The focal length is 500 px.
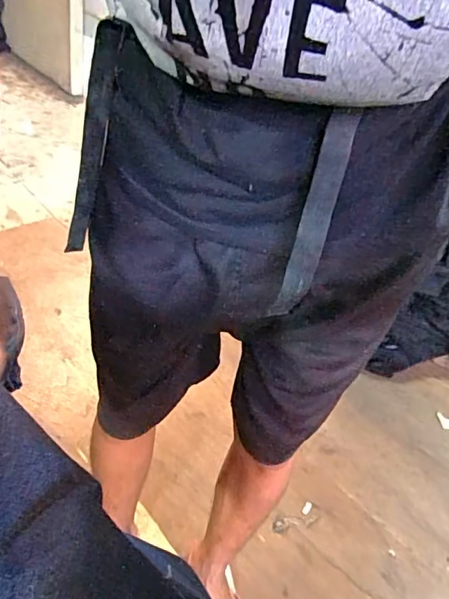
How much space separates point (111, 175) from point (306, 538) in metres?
0.963

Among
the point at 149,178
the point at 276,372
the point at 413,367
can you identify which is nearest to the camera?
the point at 149,178

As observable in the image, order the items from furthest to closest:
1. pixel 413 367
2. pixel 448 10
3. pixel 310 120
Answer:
pixel 413 367, pixel 310 120, pixel 448 10

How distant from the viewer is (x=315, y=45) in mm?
252

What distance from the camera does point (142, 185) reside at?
1.643ft

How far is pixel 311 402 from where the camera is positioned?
61.9 cm

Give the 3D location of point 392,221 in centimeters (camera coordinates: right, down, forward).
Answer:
(14.4, -6.5, 47.9)

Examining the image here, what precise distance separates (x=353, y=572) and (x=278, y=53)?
1.123 metres

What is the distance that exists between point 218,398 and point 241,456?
2.096 feet

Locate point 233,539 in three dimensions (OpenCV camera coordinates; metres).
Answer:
(0.014, 0.413, 0.824)

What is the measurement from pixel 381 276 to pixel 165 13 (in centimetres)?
32.7

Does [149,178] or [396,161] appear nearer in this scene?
[396,161]

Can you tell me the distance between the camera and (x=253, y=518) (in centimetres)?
80.1

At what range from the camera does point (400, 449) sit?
1405mm

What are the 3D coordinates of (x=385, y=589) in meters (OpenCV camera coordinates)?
(0.342, 0.629, 1.066)

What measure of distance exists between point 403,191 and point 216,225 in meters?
0.163

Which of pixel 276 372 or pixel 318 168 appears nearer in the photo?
pixel 318 168

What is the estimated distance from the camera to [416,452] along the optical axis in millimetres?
1403

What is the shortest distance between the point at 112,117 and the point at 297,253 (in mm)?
220

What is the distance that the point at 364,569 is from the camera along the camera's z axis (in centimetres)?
109.2

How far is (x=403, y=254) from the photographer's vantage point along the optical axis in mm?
492

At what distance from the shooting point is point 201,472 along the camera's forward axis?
125.8 centimetres

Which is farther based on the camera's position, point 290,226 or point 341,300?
point 341,300
